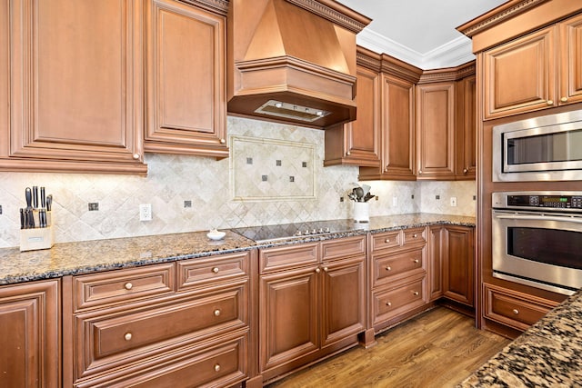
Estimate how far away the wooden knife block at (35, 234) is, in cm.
153.9
